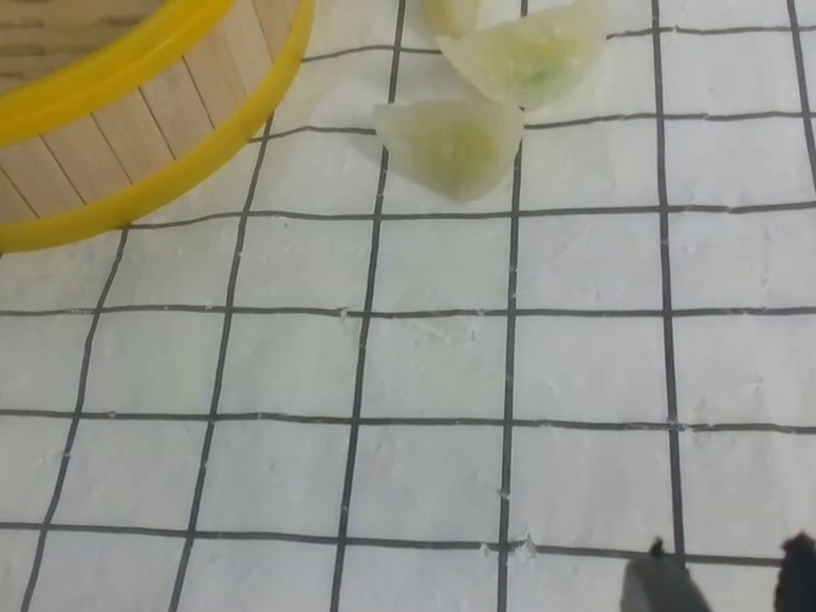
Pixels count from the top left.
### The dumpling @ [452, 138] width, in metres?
0.033 m.

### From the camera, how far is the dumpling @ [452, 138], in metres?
0.331 m.

